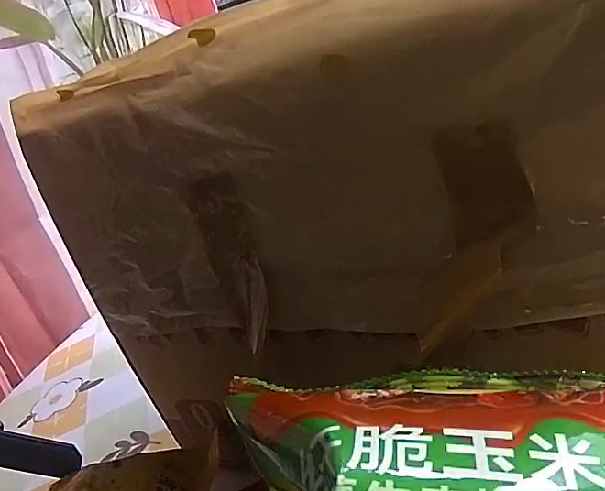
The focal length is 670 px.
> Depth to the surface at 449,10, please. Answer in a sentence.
From where the picture was taken, the surface at 449,10 is about 7.2 inches away.
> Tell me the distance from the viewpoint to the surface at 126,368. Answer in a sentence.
The range from the camera to the surface at 126,368 is 21.6 inches.
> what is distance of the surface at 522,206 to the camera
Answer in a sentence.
In camera coordinates, the surface at 522,206 has a depth of 8.2 inches.
